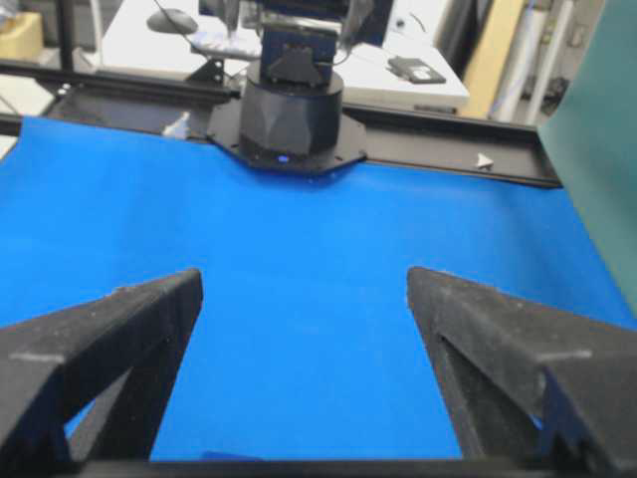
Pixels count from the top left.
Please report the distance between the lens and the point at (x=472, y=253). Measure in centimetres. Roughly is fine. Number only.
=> 68
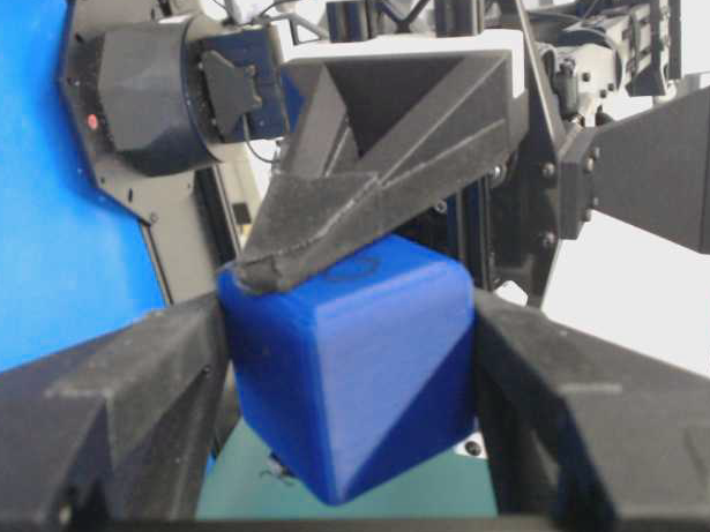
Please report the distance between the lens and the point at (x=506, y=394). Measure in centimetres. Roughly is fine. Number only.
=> 12
